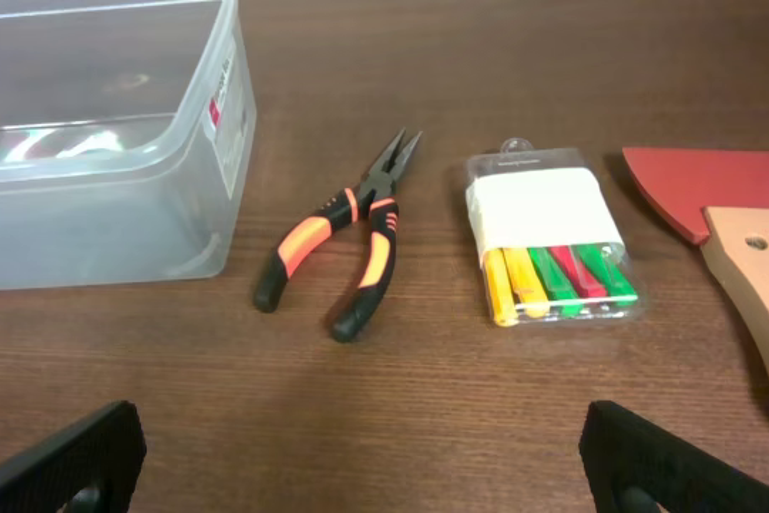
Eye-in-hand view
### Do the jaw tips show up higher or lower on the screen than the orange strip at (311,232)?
In the image, the jaw tips appear lower than the orange strip at (311,232).

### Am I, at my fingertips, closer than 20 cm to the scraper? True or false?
false

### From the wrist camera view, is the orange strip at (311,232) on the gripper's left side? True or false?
true

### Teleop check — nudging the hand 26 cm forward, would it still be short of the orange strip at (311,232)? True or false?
false

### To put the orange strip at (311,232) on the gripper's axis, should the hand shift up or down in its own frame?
Go down.

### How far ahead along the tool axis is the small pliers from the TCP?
That'd be 19.6 cm.

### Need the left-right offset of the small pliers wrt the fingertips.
It comes to 0.4 cm right.

